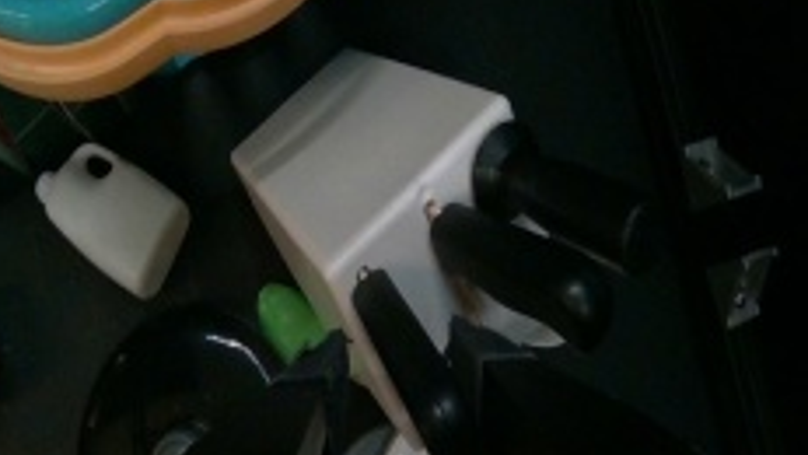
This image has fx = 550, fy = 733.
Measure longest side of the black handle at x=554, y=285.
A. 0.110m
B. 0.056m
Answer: B
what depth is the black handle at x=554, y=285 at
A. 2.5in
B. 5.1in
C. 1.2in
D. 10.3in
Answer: B
